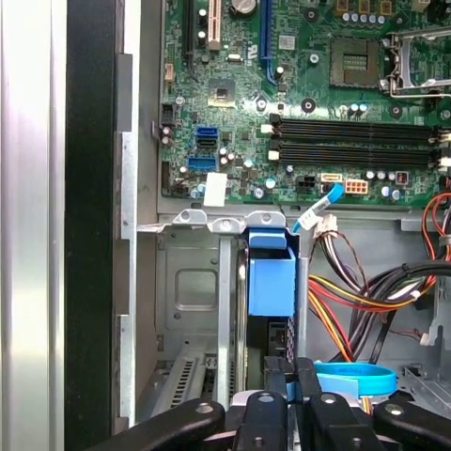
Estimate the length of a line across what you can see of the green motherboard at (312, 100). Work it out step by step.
Actual size ≈ 24.2 cm
Opposite edges: (162, 97), (450, 103)
Size in pixels = sqrt((450 - 162)^2 + (103 - 97)^2) = 288 px
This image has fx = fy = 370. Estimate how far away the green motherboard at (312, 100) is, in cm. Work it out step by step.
Depth = focal length * actual size / size in pixels = 370 * 24.2 / 288 = 31.1 cm
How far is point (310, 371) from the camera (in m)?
0.146
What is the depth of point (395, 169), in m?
0.312
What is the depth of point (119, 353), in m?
0.156
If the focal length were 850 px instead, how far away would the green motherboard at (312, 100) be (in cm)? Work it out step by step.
Depth = focal length * actual size / size in pixels = 850 * 24.2 / 288 = 71.4 cm
